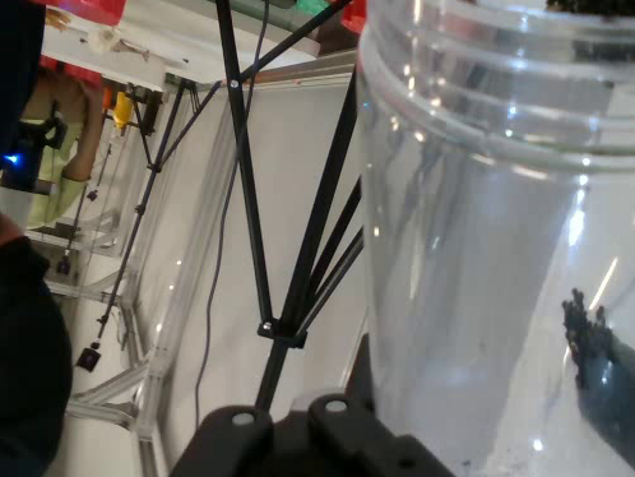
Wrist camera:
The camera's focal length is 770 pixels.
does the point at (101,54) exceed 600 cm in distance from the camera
nope
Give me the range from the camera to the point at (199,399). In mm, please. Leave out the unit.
2784
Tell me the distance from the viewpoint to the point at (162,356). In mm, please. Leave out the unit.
3558
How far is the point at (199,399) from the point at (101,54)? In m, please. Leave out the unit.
1.246
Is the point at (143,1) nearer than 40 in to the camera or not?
nope
